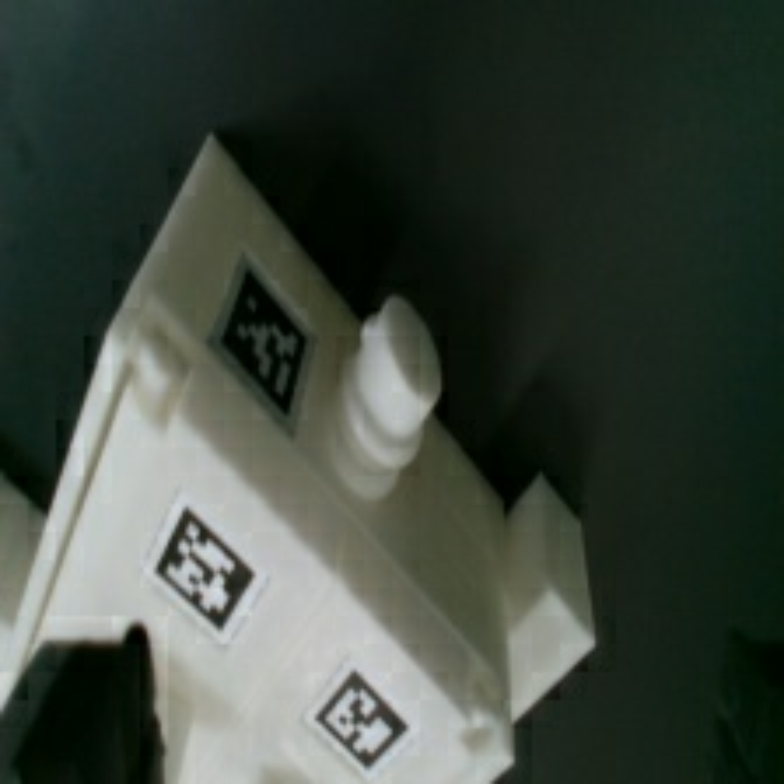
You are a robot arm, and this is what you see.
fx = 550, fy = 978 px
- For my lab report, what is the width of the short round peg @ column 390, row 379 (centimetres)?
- 2.4 centimetres
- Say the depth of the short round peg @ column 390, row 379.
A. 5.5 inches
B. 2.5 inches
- A
